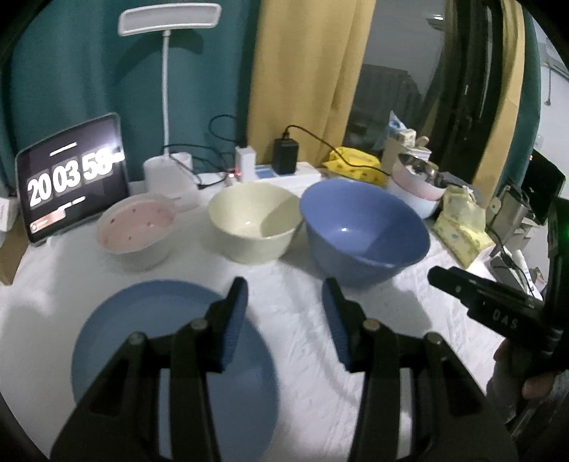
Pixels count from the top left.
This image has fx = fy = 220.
### Could you estimate how far the spot at pixel (x=253, y=82) is from the camera in cm?
33.0

### If I'm looking through this camera, how far away is the spot at pixel (x=429, y=256) in cm?
31.2

### What's the depth to the spot at pixel (x=191, y=315) in cm?
18.5

### Who is nearer to the camera, the spot at pixel (x=168, y=242) or the spot at pixel (x=132, y=177)?
spot at pixel (x=168, y=242)

### How far into the scene is the spot at pixel (x=344, y=265), counting from the camera in cm?
20.7

### How far from the camera would you say the spot at pixel (x=315, y=149) is in cm?
47.3

### Measure the straight-line distance from the spot at pixel (x=253, y=82) to the spot at pixel (x=315, y=149). Answer in cm.
21.0

